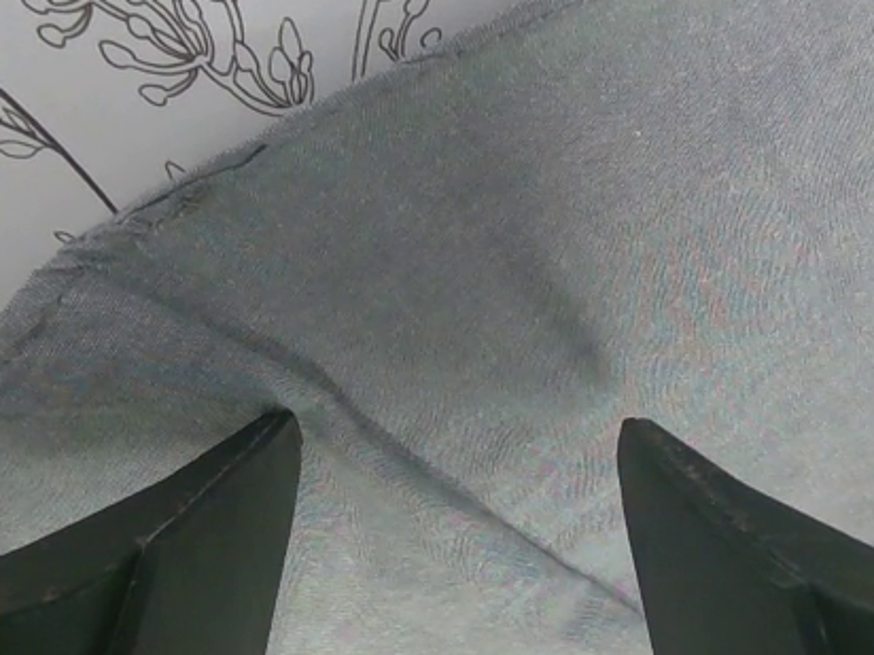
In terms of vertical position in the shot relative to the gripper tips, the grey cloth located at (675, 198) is further up.
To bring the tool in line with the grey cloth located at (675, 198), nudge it right.
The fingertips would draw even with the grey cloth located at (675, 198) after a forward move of 1 in.
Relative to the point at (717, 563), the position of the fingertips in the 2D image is higher.
